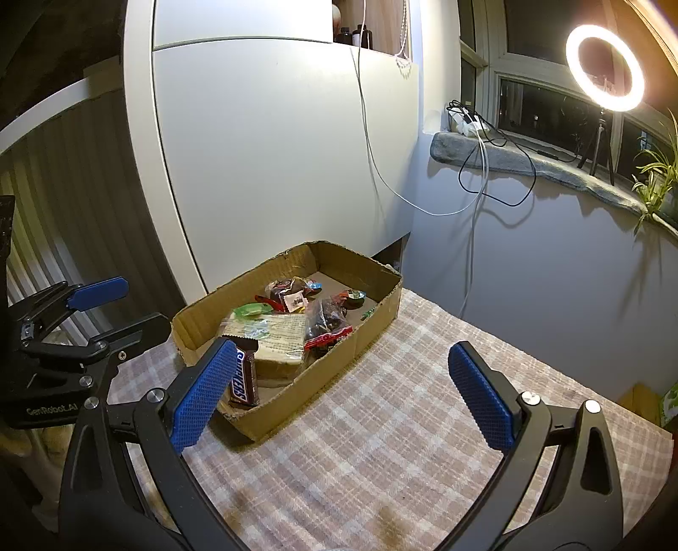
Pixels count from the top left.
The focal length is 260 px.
Q: Judge whether the spot at pixel x=219, y=220 lies more than 20 centimeters away from the camera. Answer yes or no.
A: Yes
Q: What is the distance between the camera and the spot at pixel x=402, y=380 in cm? Digits only.
A: 26.9
Q: Depth check: is the spot at pixel x=549, y=158 in front of the spot at pixel x=237, y=346 from the camera's point of view? Answer yes or no.
A: No
Q: How far is the spot at pixel x=477, y=283 from me, looking through this camera in cm? Digits only.
A: 70.0
Q: the depth at the spot at pixel x=170, y=215 in cm? Digits only.
A: 28.8
Q: How far are the spot at pixel x=477, y=283 and the spot at pixel x=549, y=158 from each other in cm? Digits only.
A: 41.8
Q: How far is the spot at pixel x=524, y=319 from me, looking through this camera in cm? Digits only.
A: 61.7
Q: How far from the spot at pixel x=402, y=380 is the spot at pixel x=237, y=346 in cm? Digits only.
A: 17.9
